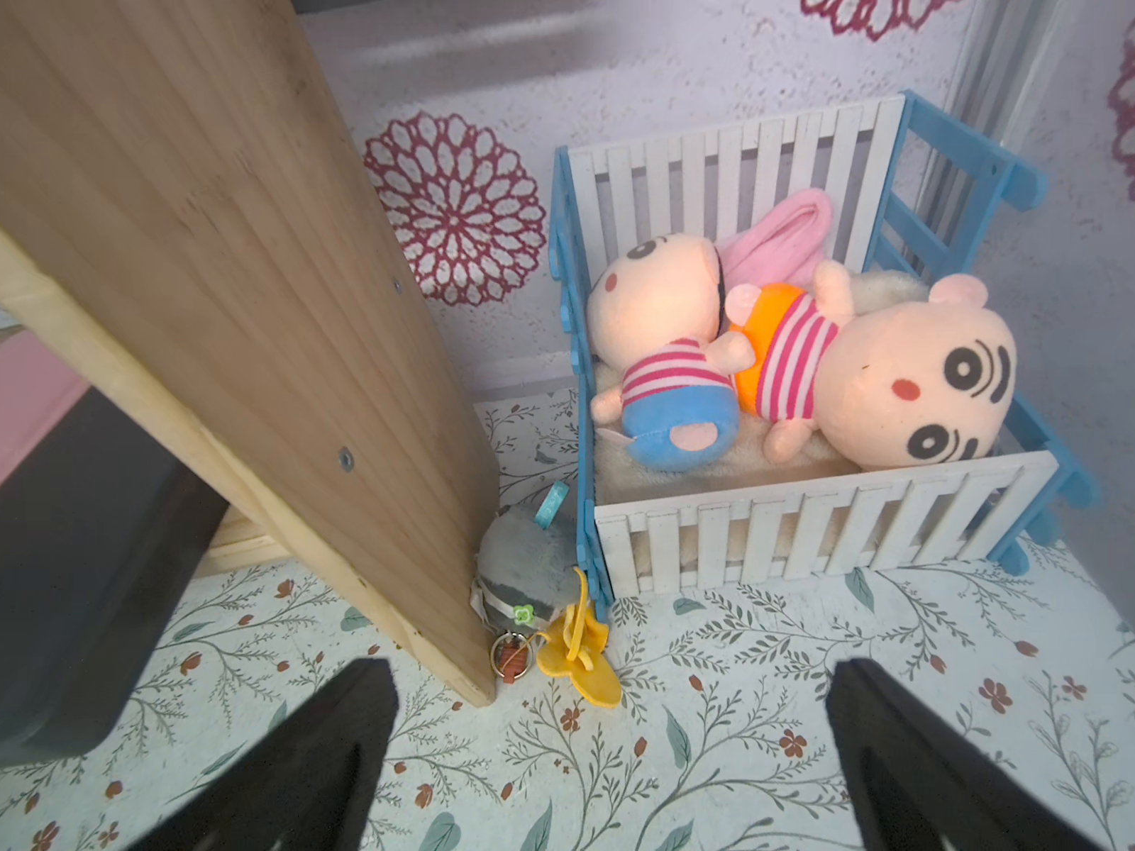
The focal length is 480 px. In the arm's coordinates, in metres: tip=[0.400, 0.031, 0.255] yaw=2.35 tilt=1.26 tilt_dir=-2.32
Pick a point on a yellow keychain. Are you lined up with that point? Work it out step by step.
Yellow keychain: pixel (577, 655)
Where the gripper would land if lowered vertically: (668, 845)
Gap right in the image ≈ -0.051 m
Gap up in the image ≈ 0.085 m
Image right, in the arm's axes = (cos(yaw), sin(yaw)) = (cos(2.35), sin(2.35)) = (-0.703, 0.711)
Image up, in the arm's axes = (-sin(yaw), cos(yaw)) = (-0.711, -0.703)
Move = gap right × image right + gap up × image up = -0.051 × (-0.703, 0.711) + 0.085 × (-0.711, -0.703) = (-0.025, -0.096) m
New position = tip + move = (0.400, 0.031) + (-0.025, -0.096) = (0.375, -0.065) m
Length of the move = √((-0.025)² + (-0.096)²) = 0.099 m
Lined up (within 0.02 m)? 0.099 ≥ 0.02, so no
